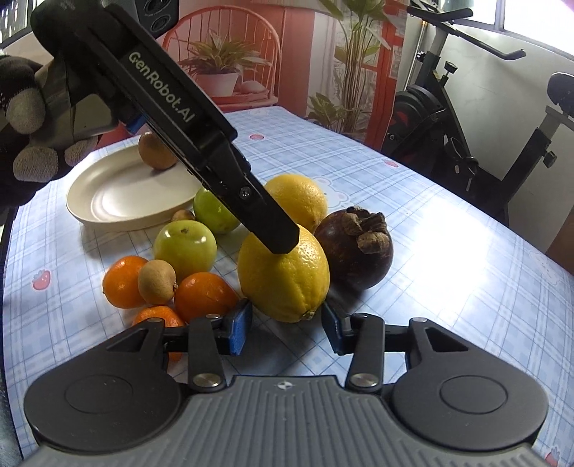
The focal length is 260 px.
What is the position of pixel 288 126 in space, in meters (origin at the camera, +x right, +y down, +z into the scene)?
(0.008, -0.210, 0.483)

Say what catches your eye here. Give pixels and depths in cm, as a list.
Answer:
- potted plant stand (220, 78): 79.0 cm
- cream plate (118, 200): 25.9 cm
- exercise bike (417, 114): 94.9 cm
- brown kiwi-like fruit (157, 282): 14.9 cm

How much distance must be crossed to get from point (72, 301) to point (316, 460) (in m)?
0.213

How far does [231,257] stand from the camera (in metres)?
0.211

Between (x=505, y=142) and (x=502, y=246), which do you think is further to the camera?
(x=505, y=142)

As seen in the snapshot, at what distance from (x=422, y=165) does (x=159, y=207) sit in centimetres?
107.9

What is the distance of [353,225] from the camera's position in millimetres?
163

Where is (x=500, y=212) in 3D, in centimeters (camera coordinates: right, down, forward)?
(73.4, -8.3, 68.5)

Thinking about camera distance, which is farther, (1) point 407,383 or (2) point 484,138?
(2) point 484,138

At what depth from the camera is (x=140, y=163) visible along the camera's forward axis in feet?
1.080

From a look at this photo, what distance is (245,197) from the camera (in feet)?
0.365

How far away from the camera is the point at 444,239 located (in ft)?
0.805

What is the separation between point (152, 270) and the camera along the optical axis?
15.2 centimetres

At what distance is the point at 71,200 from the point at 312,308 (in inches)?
11.17

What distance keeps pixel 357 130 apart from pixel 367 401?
3.707ft

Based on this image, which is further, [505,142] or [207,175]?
[505,142]

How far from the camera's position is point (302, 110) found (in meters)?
0.941

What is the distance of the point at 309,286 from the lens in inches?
4.84
